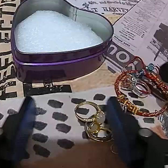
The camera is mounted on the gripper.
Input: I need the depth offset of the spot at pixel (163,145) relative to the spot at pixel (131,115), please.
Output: -0.027 m.
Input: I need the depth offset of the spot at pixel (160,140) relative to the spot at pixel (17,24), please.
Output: -0.072 m.
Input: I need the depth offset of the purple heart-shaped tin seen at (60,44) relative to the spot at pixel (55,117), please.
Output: 0.021 m.
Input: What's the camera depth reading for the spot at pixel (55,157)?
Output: 0.104 m.
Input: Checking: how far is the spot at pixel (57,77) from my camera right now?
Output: 0.143 m.
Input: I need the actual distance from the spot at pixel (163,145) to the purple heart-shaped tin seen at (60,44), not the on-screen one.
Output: 0.117 m.
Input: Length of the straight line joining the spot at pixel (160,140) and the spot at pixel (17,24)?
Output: 0.154 m.
